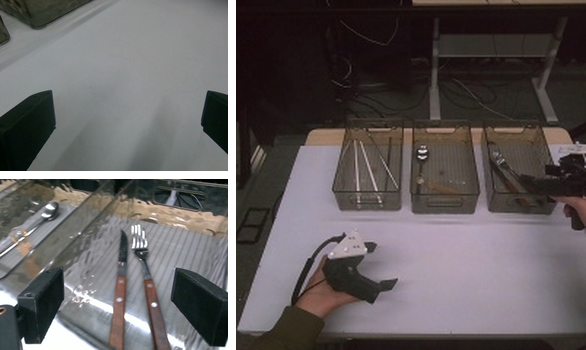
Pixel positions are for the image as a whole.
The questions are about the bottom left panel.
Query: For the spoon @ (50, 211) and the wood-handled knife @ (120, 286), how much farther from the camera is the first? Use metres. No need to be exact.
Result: 0.11 metres
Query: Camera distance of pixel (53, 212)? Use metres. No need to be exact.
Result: 0.32 metres
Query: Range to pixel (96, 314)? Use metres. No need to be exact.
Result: 0.20 metres
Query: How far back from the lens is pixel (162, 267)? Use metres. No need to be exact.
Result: 0.24 metres
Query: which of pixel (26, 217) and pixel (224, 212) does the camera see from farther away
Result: Pixel (26, 217)
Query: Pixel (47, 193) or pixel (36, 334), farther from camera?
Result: Pixel (47, 193)
